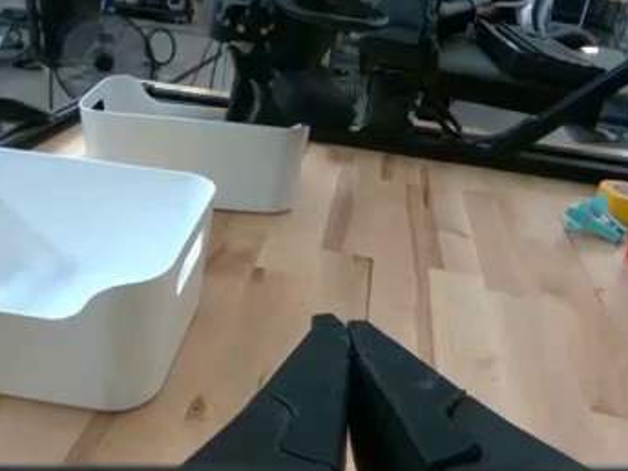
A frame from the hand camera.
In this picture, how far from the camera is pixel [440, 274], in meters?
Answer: 0.461 m.
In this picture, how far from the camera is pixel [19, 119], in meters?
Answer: 0.607 m.
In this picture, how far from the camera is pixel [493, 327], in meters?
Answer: 0.403 m.
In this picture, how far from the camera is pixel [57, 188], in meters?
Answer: 0.374 m.
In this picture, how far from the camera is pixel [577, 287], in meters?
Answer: 0.468 m.
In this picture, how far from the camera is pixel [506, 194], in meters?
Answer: 0.634 m.
